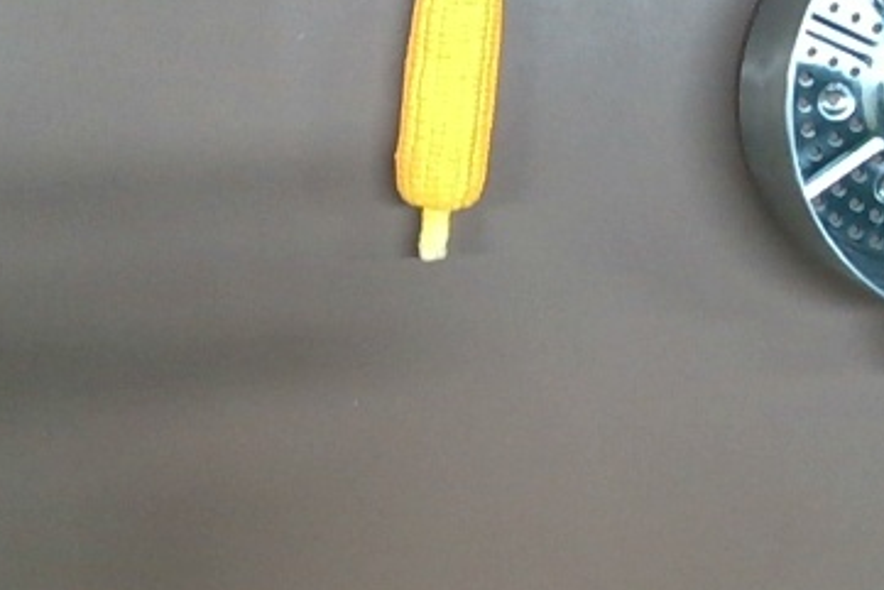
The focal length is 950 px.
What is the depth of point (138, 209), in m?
0.54
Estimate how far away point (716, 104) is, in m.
0.53
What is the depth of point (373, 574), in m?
0.60
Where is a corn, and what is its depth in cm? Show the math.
Position in the image: (456, 33)
Edges: (406, 52), (499, 62)
Span in the image = √((499 - 406)² + (62 - 52)²) = 94 px
Actual span ≈ 4.8 cm
Distance from the camera = focal length × actual span / span in the image = 950 × 4.8 / 94 = 48.5 cm
